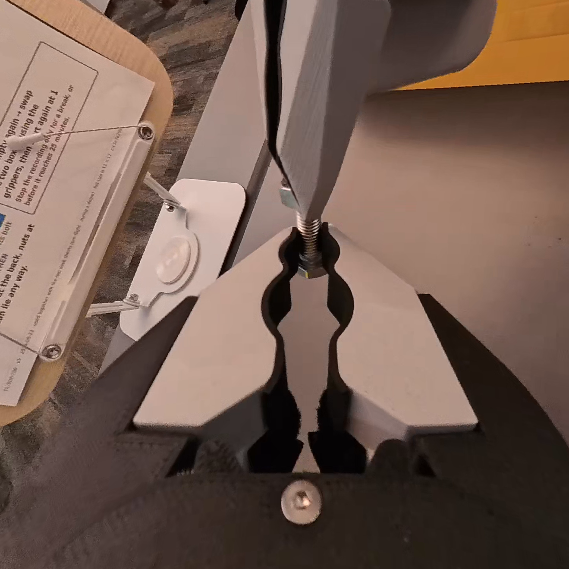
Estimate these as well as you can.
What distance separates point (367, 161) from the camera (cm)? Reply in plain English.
It's about 31.8 centimeters away.
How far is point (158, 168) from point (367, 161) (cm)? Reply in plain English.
Straight line: 198.8 centimeters.
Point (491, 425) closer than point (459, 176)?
yes
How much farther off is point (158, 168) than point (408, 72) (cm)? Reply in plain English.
About 196.0 centimeters.
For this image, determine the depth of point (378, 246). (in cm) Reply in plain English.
29.3 centimeters or so.
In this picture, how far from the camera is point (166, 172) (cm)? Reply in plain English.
It's 198.1 centimeters away.
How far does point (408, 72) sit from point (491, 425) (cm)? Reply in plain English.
Best guess: 8.6 centimeters.
